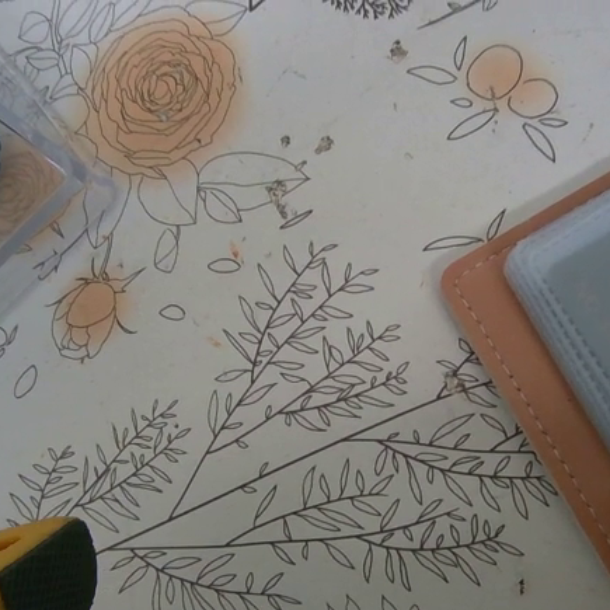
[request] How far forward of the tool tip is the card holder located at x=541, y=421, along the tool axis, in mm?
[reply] 19 millimetres
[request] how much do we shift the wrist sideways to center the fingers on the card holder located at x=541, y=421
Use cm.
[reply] 3.5 centimetres to the right
